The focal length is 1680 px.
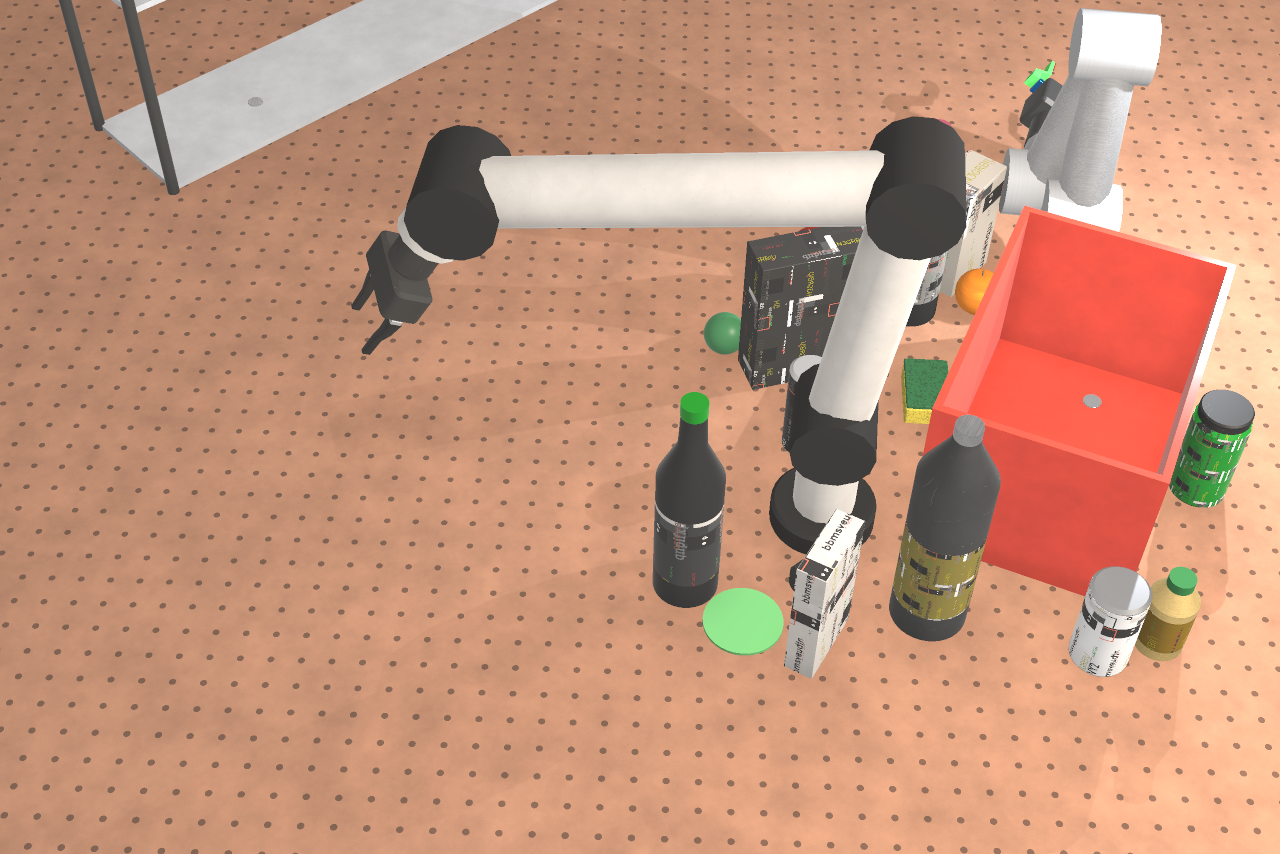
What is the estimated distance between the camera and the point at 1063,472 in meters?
1.818

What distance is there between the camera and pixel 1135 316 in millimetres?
2105

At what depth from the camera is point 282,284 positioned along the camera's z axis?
2281 millimetres

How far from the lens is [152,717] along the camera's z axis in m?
1.810

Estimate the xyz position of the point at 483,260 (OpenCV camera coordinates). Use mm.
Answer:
(-216, -230, 2319)

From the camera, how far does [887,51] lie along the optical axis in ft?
8.761

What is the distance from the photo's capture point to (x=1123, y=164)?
97.73 inches

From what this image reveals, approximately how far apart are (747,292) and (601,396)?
0.231 metres

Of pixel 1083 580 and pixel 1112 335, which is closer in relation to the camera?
pixel 1083 580

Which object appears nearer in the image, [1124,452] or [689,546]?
[689,546]

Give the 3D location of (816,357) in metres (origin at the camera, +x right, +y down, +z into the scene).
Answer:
(0.211, -0.083, 2.008)

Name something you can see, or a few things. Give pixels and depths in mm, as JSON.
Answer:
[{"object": "can", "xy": [1110, 621], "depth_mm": 1787}, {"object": "sponge", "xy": [921, 387], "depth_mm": 2117}]

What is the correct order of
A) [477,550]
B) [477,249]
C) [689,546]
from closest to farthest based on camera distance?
[477,249], [689,546], [477,550]

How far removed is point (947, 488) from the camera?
1719mm

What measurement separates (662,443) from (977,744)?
1.793 ft

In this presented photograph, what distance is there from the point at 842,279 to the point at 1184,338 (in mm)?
440

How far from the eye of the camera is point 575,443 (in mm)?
2090

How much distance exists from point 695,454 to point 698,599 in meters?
0.227
